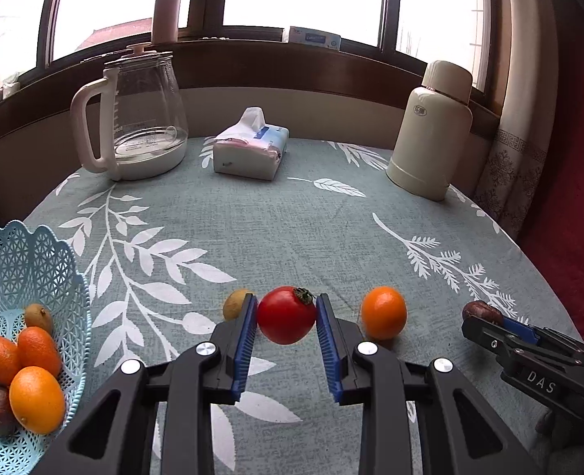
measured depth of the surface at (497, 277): 25.1 centimetres
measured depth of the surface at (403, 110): 59.6 centimetres
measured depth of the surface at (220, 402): 6.6 centimetres
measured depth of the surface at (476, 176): 80.3 centimetres
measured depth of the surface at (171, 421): 4.6 centimetres
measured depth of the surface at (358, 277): 22.7 centimetres
